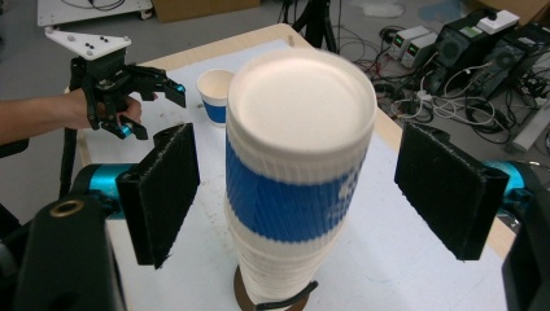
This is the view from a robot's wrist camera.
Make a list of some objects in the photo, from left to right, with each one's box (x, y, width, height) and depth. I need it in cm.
- blue and white paper cup: [197, 69, 36, 58], 50.4 cm
- black tripod: [292, 0, 47, 53], 142.9 cm

